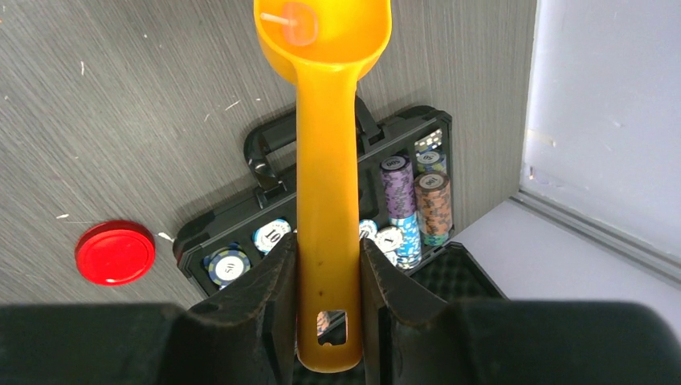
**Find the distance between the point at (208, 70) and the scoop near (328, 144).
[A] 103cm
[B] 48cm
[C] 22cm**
C

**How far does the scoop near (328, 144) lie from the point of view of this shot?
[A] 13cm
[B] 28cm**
A

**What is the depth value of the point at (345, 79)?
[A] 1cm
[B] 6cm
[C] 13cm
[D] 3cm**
C

